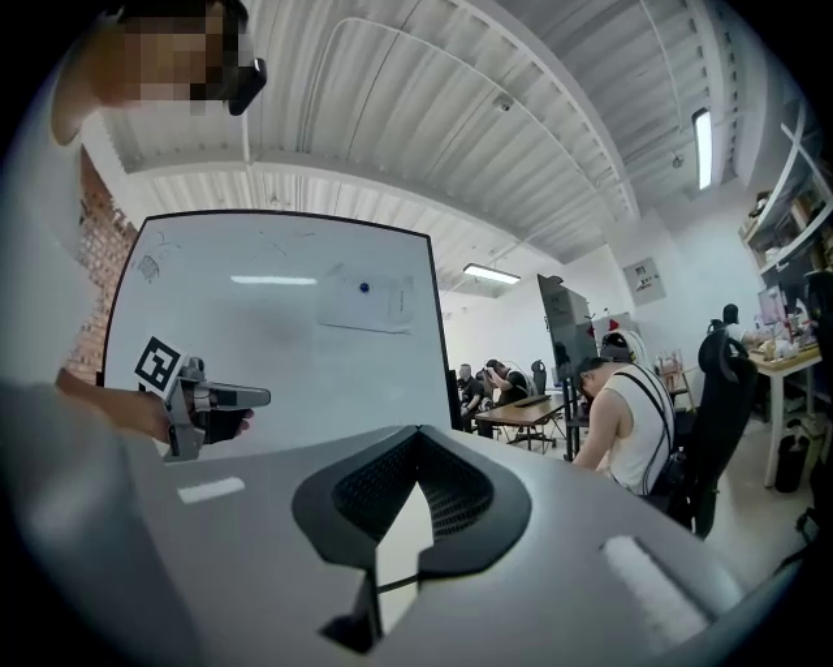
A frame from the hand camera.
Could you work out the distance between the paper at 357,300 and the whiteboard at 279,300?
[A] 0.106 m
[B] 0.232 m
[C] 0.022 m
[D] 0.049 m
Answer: B
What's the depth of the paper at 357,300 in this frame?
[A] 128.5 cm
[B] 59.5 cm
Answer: B
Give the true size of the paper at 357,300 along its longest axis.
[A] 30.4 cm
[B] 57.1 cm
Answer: A
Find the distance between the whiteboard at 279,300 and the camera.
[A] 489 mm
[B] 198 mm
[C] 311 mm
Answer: A
